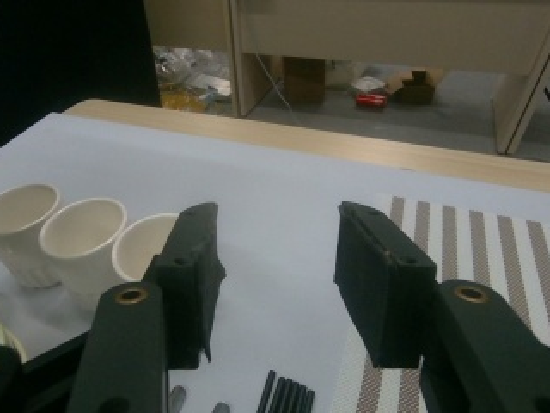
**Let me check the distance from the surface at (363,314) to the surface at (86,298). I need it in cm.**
24.2

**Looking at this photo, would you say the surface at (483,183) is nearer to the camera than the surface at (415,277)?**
no

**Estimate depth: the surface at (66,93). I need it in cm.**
113.5

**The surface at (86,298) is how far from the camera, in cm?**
26.3

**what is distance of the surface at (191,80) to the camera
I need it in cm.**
221.2

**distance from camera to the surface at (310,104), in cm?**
204.3

